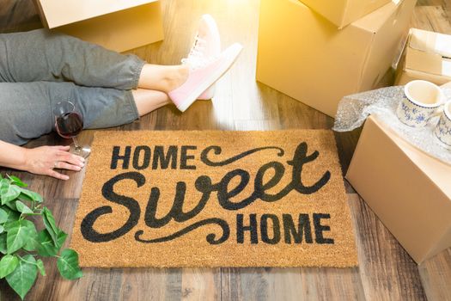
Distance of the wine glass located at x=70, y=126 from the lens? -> 5.6 ft
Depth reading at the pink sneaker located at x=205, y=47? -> 6.2 ft
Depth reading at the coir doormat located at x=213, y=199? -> 5.6 ft
